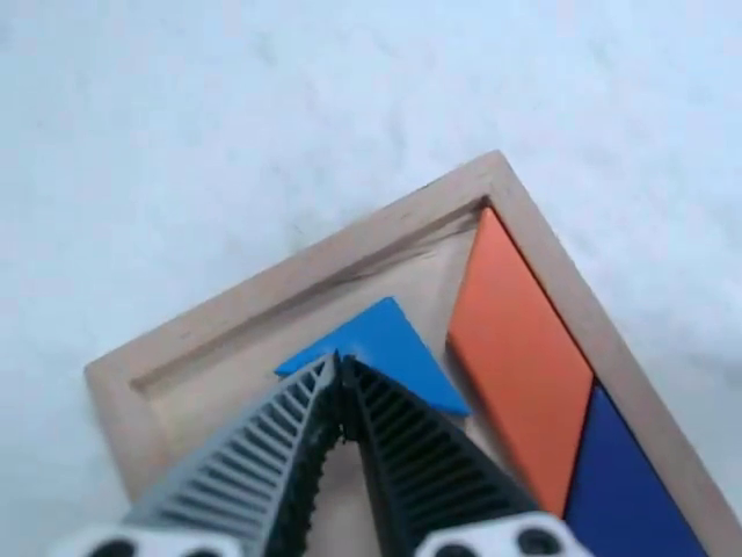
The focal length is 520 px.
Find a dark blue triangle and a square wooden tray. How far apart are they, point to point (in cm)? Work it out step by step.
Dark blue triangle: at (632, 486), depth: about 11.7 cm
Square wooden tray: at (290, 270), depth: about 13.7 cm
Offset across the image: about 9.3 cm
Depth offset = 13.7 - 11.7 = 2.0 cm
Distance = sqrt(offset across the image^2 + depth offset^2) = sqrt(9.3^2 + 2.0^2) = 9.5 cm
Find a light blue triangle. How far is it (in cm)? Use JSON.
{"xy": [390, 337], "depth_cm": 13.1}
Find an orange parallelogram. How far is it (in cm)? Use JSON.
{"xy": [515, 347], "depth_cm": 12.5}
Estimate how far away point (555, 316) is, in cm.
12.7
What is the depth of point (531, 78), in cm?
15.4
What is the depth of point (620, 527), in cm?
11.5
